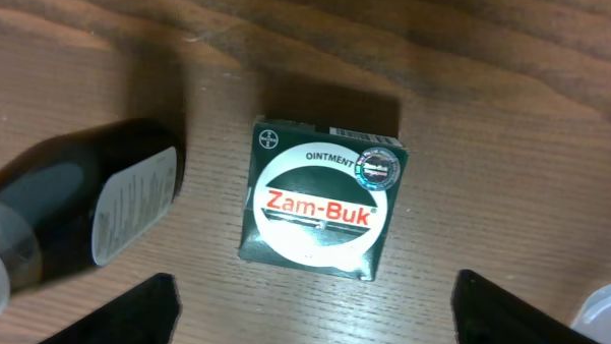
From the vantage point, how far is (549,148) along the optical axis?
0.148 m

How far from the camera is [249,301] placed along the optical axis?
18.8cm

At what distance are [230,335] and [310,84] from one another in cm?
15.2

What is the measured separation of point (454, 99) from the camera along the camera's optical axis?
0.146 meters

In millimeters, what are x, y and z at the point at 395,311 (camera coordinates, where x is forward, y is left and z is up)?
(181, -50, -77)

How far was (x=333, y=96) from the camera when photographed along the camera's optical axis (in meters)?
0.150

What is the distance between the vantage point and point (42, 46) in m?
0.156

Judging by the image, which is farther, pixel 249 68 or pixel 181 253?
pixel 181 253

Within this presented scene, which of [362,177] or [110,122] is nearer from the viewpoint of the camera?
[362,177]

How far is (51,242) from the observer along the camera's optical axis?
9.2 cm

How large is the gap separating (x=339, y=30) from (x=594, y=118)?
0.118m

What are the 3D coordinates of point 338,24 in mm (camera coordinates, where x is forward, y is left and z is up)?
(141, -14, 63)

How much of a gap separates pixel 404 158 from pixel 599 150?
0.309ft

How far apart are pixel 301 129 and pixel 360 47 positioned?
0.153 ft

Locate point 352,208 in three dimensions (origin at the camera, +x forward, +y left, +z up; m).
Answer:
(0.136, -0.019, -0.015)

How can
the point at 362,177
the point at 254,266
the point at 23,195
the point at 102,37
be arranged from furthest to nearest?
the point at 254,266 → the point at 102,37 → the point at 362,177 → the point at 23,195

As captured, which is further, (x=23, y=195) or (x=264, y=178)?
(x=264, y=178)

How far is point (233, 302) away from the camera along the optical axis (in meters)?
0.189

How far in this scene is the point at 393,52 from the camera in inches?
5.61

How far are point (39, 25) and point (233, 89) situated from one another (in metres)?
0.096

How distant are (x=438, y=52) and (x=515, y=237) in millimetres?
98

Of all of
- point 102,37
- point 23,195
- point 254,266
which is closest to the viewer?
point 23,195

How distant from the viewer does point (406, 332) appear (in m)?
0.184
